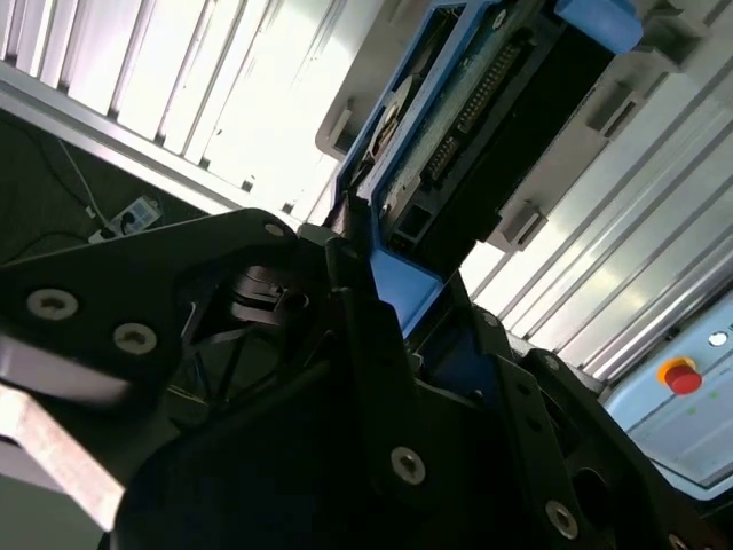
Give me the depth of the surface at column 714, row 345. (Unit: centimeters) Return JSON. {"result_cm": 44.0}
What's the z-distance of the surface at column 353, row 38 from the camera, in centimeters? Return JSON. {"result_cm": 34.0}
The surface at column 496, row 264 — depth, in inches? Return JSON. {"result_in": 17.1}
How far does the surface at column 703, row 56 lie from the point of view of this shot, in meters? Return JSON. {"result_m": 0.344}
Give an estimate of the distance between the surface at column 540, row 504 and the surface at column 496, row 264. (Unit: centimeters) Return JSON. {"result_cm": 38.2}
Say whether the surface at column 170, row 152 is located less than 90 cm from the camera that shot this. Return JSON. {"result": true}
